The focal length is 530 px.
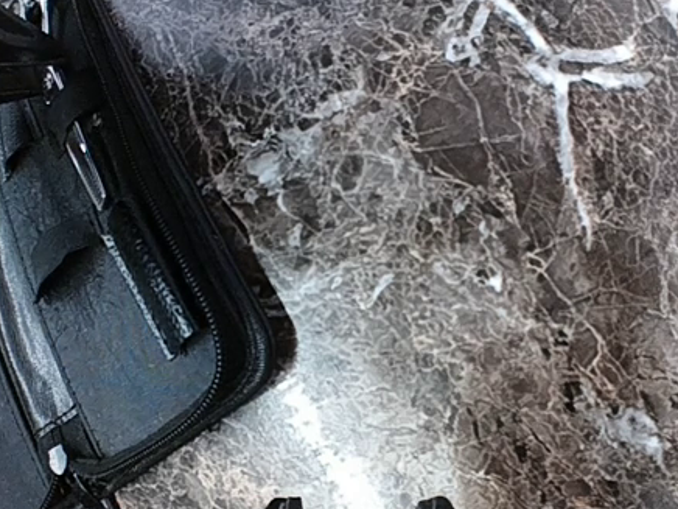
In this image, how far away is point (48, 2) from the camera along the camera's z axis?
211mm

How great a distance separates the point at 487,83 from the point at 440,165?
0.089 feet

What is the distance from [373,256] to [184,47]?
0.356 feet

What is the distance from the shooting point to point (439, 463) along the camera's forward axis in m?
0.14

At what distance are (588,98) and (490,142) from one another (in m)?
0.03

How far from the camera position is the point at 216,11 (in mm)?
179

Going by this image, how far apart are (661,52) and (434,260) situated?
8.7 cm

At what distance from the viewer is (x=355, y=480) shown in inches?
5.68

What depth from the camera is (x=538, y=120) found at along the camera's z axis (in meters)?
0.13

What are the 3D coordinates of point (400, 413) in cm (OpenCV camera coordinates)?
(1.7, 4.3, 14.1)

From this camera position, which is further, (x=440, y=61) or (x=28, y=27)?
(x=28, y=27)

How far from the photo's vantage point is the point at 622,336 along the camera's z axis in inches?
4.73

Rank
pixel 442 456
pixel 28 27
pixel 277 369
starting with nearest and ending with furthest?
1. pixel 442 456
2. pixel 277 369
3. pixel 28 27

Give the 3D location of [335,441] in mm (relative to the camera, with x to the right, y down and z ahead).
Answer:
(-1, 54, 148)

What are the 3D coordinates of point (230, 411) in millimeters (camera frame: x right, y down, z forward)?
(-34, 48, 158)

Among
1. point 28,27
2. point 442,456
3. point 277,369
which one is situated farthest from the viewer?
point 28,27

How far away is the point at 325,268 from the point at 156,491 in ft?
0.34

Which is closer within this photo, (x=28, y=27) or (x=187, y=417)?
(x=187, y=417)

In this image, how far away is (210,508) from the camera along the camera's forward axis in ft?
0.53

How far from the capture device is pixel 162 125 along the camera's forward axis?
0.18 m

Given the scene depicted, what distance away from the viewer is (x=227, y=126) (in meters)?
0.17

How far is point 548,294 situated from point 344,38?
9.8 cm
